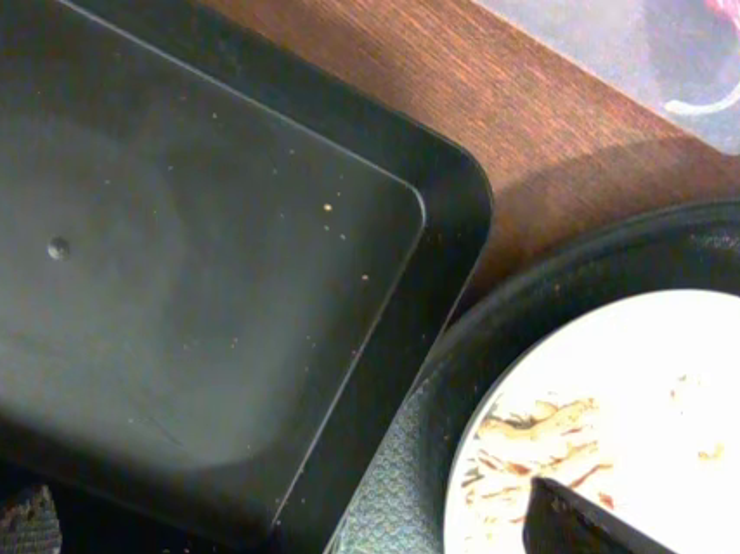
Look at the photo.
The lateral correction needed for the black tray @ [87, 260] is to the left.
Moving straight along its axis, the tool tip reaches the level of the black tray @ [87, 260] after 131 mm.
